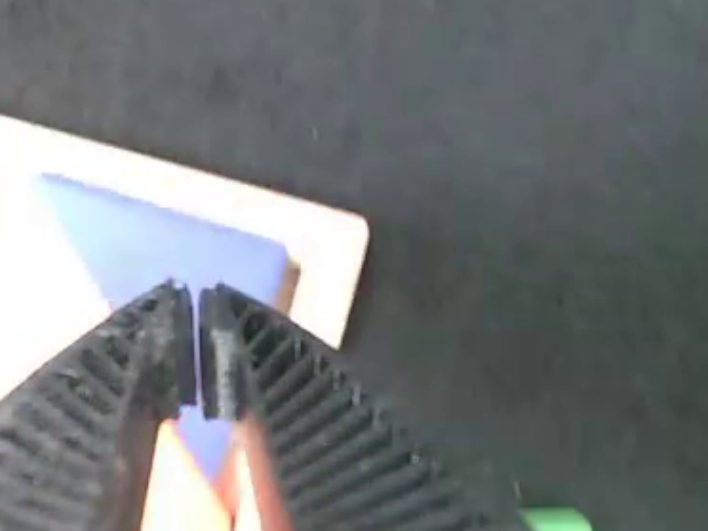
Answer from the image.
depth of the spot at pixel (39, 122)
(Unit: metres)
~0.17 meters
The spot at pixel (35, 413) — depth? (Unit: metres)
~0.10 meters
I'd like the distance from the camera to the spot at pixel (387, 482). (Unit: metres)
~0.09 meters
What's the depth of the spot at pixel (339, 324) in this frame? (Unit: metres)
~0.17 meters
